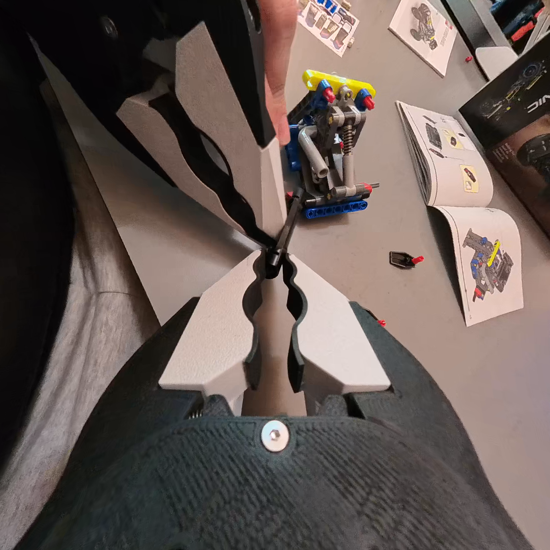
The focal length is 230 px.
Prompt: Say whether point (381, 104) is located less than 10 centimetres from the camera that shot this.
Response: No

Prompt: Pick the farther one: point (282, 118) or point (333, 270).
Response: point (333, 270)

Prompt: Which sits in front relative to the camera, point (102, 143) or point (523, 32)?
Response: point (102, 143)

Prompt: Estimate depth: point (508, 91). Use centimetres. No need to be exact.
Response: 27

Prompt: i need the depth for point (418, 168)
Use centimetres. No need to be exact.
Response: 26

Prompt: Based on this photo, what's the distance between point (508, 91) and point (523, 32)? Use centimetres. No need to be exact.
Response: 149

